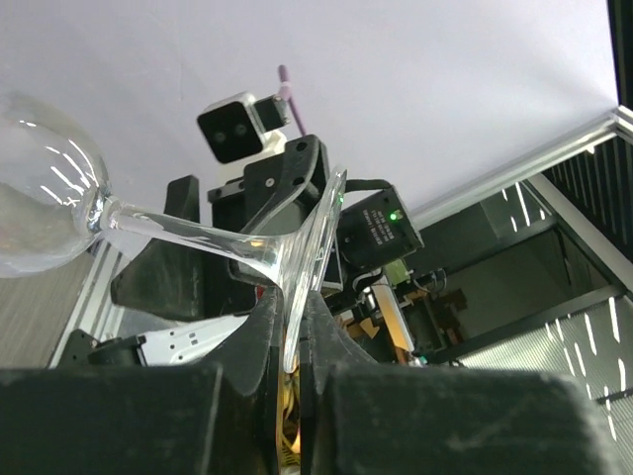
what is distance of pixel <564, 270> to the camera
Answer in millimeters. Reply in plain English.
The z-distance from the camera to pixel <564, 270> is 4521 millimeters.
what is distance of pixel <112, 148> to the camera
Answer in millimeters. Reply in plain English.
The z-distance from the camera to pixel <112, 148> is 682 millimeters.
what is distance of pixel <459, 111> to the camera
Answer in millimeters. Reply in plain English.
The z-distance from the camera to pixel <459, 111> is 732 millimeters.
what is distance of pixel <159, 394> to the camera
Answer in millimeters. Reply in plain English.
The z-distance from the camera to pixel <159, 394> is 33 millimeters.
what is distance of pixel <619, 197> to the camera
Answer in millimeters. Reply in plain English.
The z-distance from the camera to pixel <619, 197> is 3882 millimeters.
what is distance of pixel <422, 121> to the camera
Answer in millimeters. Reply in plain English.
The z-distance from the camera to pixel <422, 121> is 734 millimeters.
